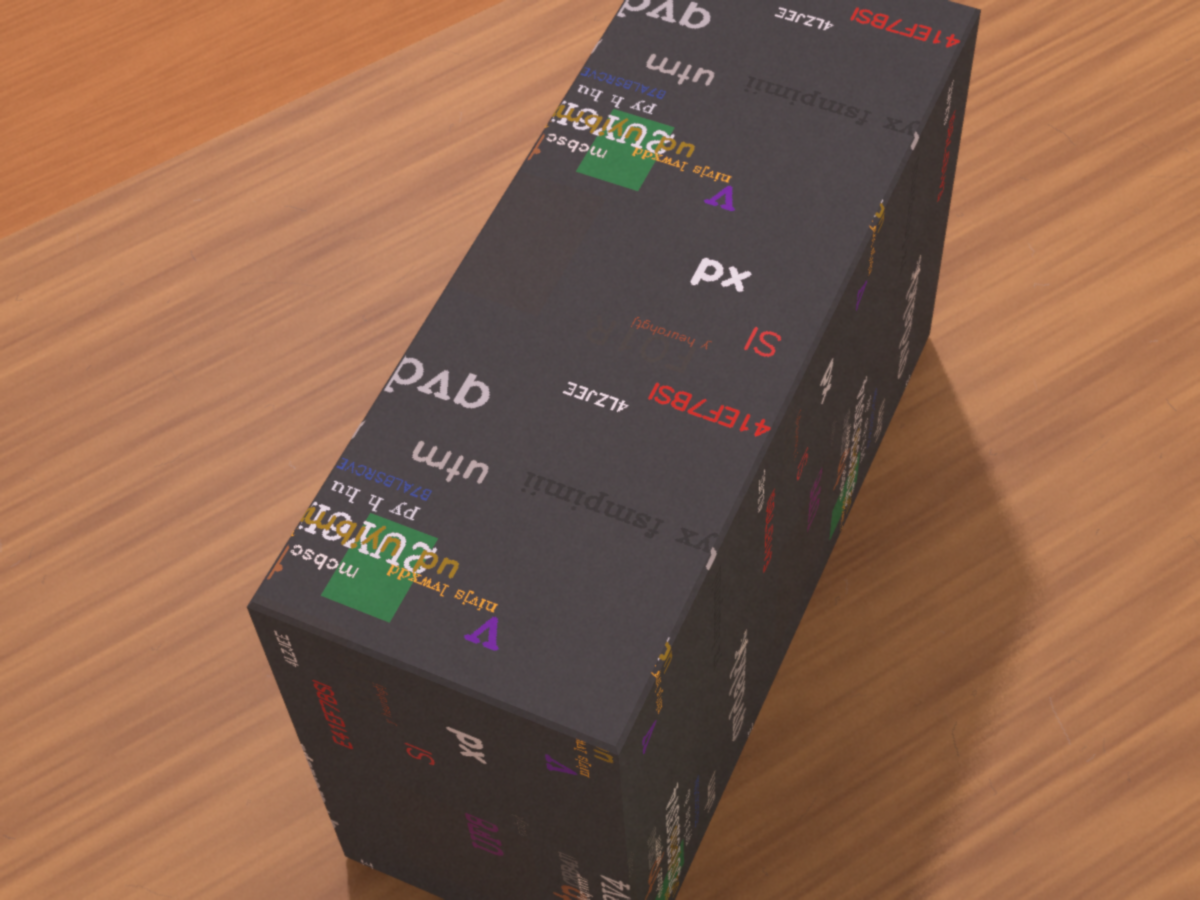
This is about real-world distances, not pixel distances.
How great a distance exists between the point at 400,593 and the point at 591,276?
65 millimetres

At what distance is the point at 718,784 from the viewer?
1.207ft

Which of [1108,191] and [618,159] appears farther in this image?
[1108,191]

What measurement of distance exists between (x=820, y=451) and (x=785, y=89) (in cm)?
6.4

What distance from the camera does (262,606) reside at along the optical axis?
29.2 centimetres

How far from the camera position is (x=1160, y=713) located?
0.383 meters

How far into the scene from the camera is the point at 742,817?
0.375 m

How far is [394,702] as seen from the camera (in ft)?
0.977

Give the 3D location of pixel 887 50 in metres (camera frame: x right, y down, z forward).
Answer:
(0.051, -0.070, 0.349)

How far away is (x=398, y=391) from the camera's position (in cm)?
31.2

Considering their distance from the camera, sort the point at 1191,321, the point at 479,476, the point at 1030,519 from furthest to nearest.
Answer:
the point at 1191,321 → the point at 1030,519 → the point at 479,476

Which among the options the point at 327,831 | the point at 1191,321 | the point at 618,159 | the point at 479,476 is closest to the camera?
the point at 479,476

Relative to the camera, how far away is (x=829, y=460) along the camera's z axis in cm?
36.3

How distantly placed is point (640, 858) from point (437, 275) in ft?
0.573

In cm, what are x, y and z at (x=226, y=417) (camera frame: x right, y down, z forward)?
(-8.1, -0.7, 43.2)

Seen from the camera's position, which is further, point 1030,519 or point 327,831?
point 1030,519

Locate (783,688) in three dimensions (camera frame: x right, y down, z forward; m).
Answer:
(0.036, 0.047, 0.389)

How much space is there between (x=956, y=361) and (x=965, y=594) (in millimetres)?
58

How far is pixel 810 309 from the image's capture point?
31.8cm

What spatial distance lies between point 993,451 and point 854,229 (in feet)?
0.350

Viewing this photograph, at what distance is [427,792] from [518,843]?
17mm

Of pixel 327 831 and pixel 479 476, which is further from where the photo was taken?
pixel 327 831

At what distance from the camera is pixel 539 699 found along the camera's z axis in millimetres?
281
